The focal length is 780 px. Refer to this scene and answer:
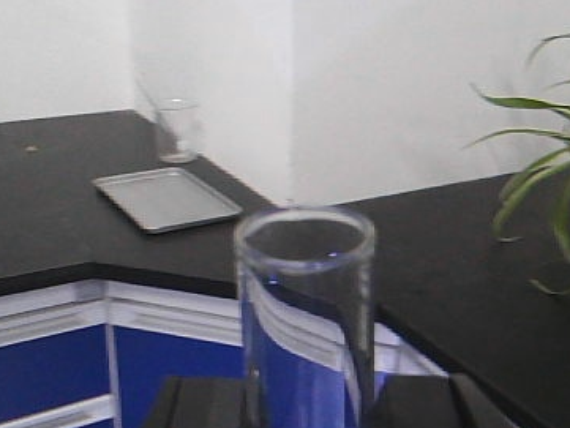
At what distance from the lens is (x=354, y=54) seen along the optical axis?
1073 mm

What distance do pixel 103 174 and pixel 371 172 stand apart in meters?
0.432

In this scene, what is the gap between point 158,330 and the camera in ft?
3.249

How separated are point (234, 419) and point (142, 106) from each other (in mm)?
1564

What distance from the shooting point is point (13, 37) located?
153.2cm

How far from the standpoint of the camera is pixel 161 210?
3.593 feet

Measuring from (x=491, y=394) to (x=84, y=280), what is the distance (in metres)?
0.512

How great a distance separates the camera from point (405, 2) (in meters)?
1.085

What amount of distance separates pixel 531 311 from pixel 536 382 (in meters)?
0.140

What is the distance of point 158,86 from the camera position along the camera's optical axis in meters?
1.513

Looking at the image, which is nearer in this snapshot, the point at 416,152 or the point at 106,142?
the point at 416,152

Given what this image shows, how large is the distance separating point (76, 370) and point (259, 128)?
1.384ft

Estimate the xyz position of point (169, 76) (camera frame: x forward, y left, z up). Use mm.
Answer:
(1450, 211, 253)

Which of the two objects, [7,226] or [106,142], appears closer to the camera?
[7,226]

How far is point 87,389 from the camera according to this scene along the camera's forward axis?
1041mm

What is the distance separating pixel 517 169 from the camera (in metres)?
1.290

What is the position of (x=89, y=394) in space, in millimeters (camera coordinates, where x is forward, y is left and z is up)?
(1045, 259, -240)

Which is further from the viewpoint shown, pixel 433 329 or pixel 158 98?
pixel 158 98

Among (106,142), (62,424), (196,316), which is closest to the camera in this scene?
(196,316)

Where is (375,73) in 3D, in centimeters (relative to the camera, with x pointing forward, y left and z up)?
(109.8, -12.7, 19.8)

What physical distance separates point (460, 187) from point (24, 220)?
646mm

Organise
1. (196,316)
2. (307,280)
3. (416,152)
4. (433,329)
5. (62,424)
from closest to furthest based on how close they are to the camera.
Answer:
(307,280) → (433,329) → (196,316) → (62,424) → (416,152)

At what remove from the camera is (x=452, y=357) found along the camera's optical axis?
2.484 ft
